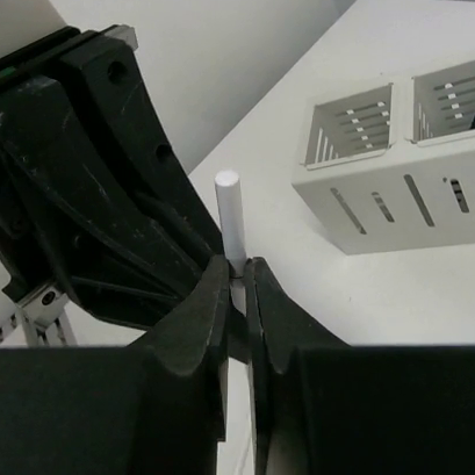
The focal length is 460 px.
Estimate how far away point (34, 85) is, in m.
0.14
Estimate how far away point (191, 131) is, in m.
0.80
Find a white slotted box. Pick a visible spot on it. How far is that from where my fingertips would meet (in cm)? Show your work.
Where the fingertips would meet: pixel (237, 268), depth ≈ 14.9 cm
White slotted box: pixel (396, 175), depth ≈ 35.5 cm
Forward = object depth − fingertip depth = 35.5 − 14.9 = 20.6 cm
Right of the fingertips ≈ 12.0 cm
Down from the fingertips ≈ -4.2 cm
Straight-line distance = √(forward² + right² + down²) = √(20.6² + 12.0² + (-4.2)²) = 24.2 cm
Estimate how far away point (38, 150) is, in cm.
13.4
